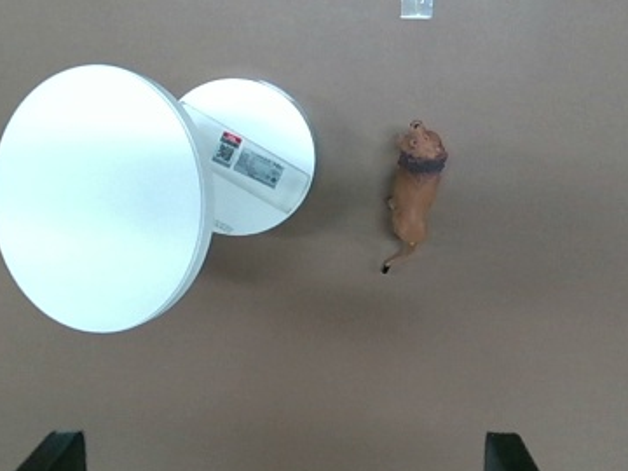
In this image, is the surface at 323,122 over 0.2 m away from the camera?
yes

